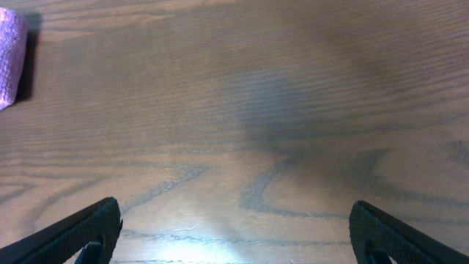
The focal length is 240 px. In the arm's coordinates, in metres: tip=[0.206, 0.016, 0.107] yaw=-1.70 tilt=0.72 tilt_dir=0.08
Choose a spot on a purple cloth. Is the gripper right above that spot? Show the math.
Purple cloth: pixel (13, 26)
Spot straight below the gripper: (257, 206)
Offset right in the picture ≈ -0.287 m
Offset up in the picture ≈ 0.204 m
Picture right, in the arm's axes = (cos(yaw), sin(yaw)) = (cos(-1.70), sin(-1.70)) = (-0.129, -0.992)
Picture up, in the arm's axes = (-sin(yaw), cos(yaw)) = (0.992, -0.129)
Move = offset right * picture right + offset up * picture up = -0.287 * (-0.129, -0.992) + 0.204 * (0.992, -0.129) = (0.239, 0.258) m
Goal = tip + move = (0.206, 0.016) + (0.239, 0.258) = (0.445, 0.274) m
Length of the move = sqrt(0.239^2 + 0.258^2) = 0.352 m
Lined up (within 0.02 m)? 0.352 >= 0.02, so no
